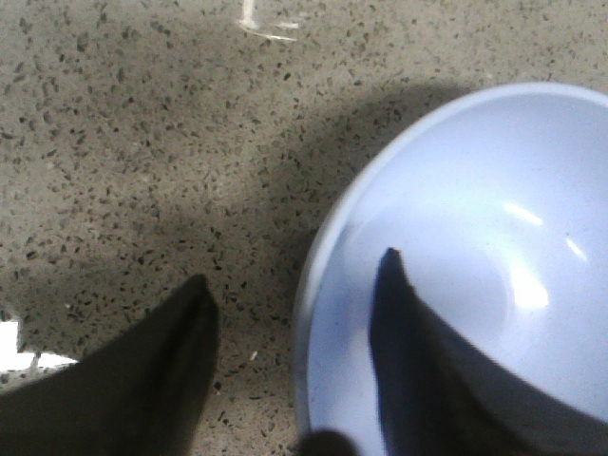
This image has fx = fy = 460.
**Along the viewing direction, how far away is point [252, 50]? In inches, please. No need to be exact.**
6 inches

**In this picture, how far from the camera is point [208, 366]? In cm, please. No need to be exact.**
11 centimetres

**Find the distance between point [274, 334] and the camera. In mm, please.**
154 millimetres

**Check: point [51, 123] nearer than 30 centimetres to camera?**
yes

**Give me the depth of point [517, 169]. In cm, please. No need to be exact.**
15 centimetres

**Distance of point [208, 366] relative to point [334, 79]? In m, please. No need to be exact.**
0.10 metres

